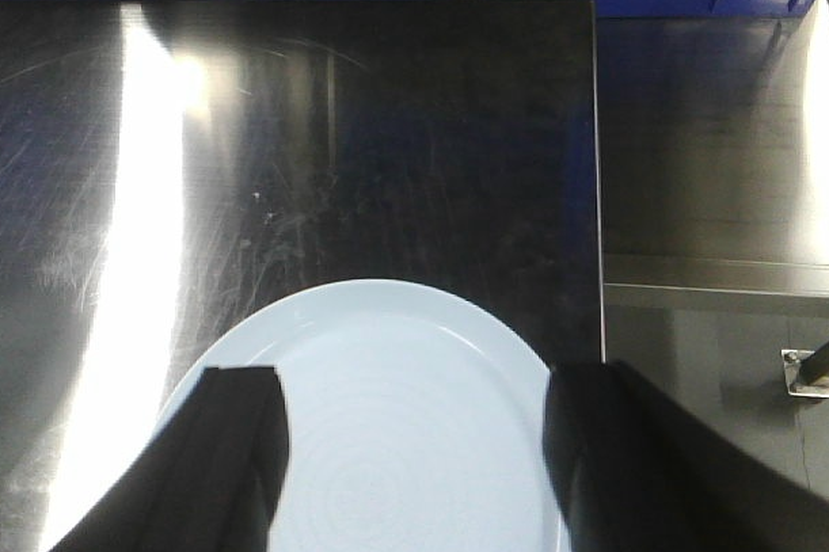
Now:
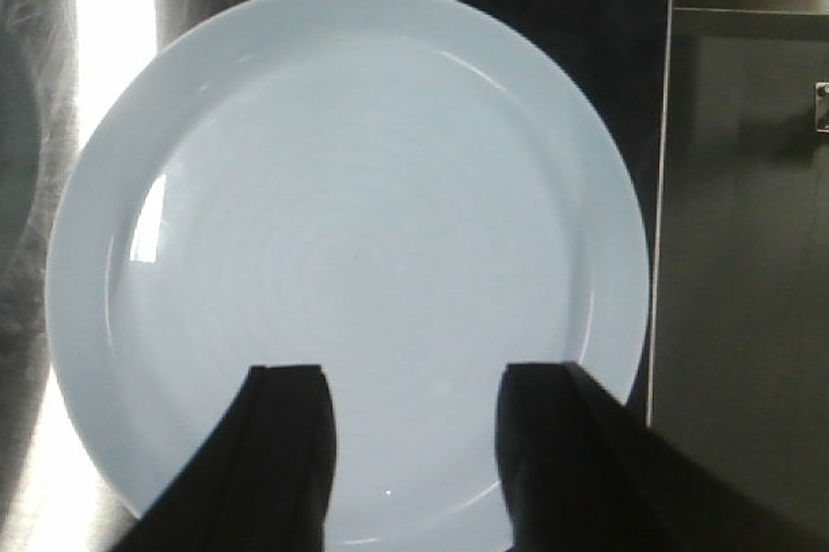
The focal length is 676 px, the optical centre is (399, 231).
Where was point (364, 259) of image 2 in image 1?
[378, 487]
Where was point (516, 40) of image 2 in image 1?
[490, 321]
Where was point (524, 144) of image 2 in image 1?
[500, 396]
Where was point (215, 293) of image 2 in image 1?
hidden
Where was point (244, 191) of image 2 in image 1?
hidden
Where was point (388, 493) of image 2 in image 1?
out of view
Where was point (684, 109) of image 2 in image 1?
[667, 371]
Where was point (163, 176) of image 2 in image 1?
hidden
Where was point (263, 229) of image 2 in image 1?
[301, 462]
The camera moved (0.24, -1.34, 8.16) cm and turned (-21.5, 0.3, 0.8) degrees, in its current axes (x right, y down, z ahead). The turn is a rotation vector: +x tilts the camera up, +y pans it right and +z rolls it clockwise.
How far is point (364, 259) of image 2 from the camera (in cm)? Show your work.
In image 1: (378, 487)
Lens distortion: small
With the camera's turn undone = (378, 487) rotated by (21.5, -0.3, -0.8) degrees = (378, 222)
Shift in y = 222 - 259 = -37 px
Pixels from centre = 222 - 231 = -9 px
Depth = (focal length × move down - pixels from centre × move ahead) / shift = (676 × (-1.34) - (-9) × 8.16) / (-37) = (-905.84 - (-73.44)) / (-37) = -832.4 / (-37) = 22.5 cm
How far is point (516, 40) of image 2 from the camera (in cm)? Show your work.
In image 1: (490, 321)
Lens distortion: small
With the camera's turn undone = (490, 321) rotated by (21.5, -0.3, -0.8) degrees = (488, 62)
Shift in x = 488 - 516 = -28 px
Pixels from centre = 488 - 399 = 89 px
Depth = (focal length × move right - pixels from centre × move ahead) / shift = (676 × 0.24 - 89 × 8.16) / (-28) = (162.24 - 726.24) / (-28) = -564 / (-28) = 20.1 cm
